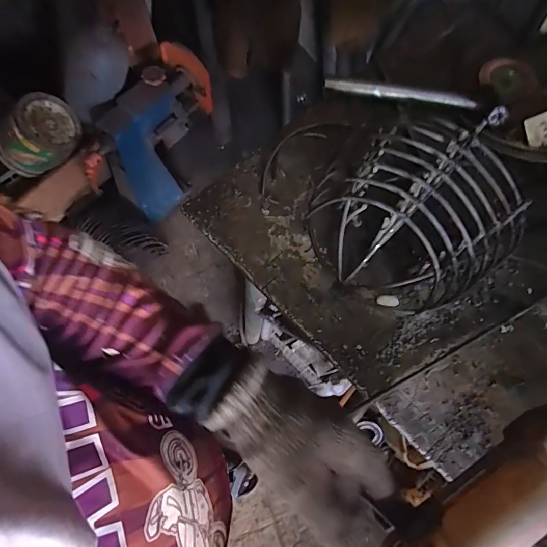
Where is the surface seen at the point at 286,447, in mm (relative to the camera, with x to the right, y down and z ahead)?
(9, 121, 270)

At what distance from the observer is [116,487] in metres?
0.247

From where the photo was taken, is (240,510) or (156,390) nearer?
(156,390)

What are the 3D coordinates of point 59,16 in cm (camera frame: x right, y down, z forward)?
(-65.9, -79.2, 119.2)

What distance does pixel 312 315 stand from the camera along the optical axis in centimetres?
44.2

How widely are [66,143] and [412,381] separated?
1.128 metres

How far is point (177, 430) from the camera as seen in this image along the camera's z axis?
12.33 inches

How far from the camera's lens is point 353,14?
1036mm

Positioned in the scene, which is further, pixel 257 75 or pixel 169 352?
pixel 257 75

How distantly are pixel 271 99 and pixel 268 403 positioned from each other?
1.229 meters

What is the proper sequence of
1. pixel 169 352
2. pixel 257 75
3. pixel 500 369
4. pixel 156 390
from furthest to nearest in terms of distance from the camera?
pixel 257 75
pixel 500 369
pixel 156 390
pixel 169 352

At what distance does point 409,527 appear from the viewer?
31.9cm

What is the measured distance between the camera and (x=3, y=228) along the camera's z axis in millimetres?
256

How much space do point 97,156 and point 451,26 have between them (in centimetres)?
92.6

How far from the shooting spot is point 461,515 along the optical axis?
1.004 ft

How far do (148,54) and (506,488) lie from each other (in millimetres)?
1362

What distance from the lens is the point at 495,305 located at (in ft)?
1.536

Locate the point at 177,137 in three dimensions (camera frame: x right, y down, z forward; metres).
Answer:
(-0.356, -0.505, 1.436)

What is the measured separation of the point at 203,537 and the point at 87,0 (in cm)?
143.0

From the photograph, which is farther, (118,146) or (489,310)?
(118,146)

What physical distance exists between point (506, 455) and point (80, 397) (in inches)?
13.28

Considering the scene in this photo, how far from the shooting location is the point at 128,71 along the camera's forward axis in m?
1.120

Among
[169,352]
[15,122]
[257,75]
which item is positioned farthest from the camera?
[257,75]
